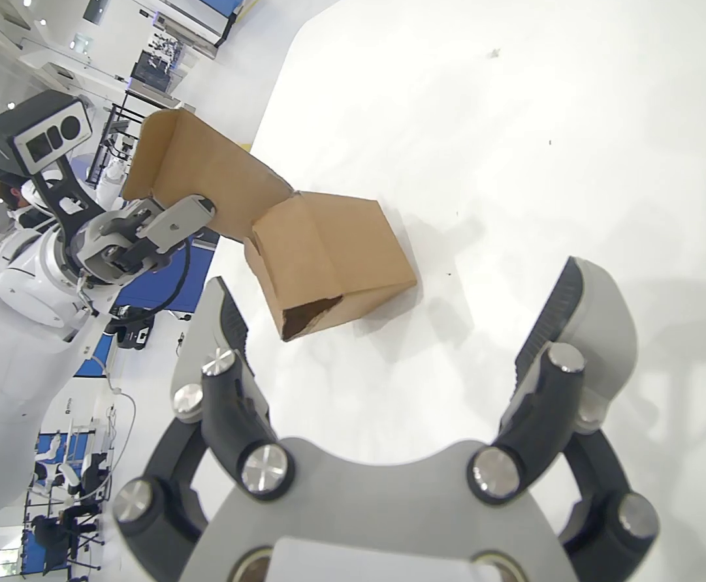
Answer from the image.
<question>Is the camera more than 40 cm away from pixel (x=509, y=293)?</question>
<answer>No.</answer>
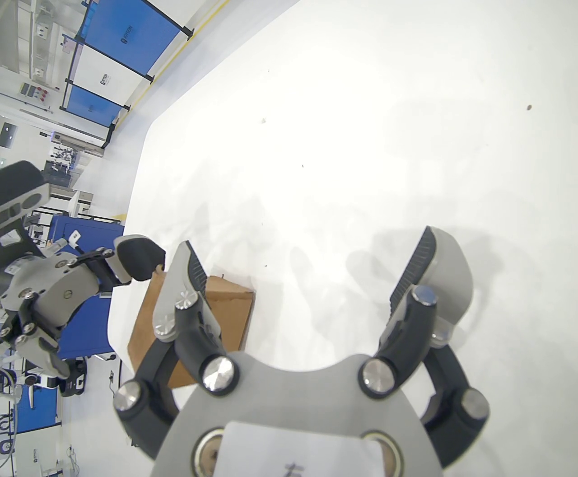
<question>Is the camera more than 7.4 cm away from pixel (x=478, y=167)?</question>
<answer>Yes.</answer>
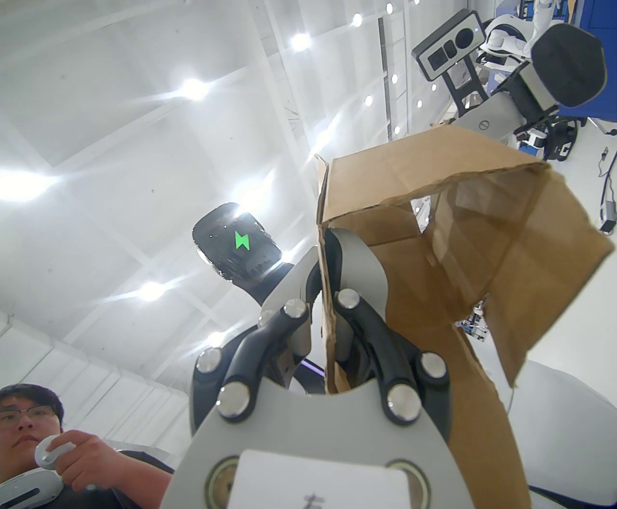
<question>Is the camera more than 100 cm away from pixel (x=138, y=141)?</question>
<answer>Yes.</answer>
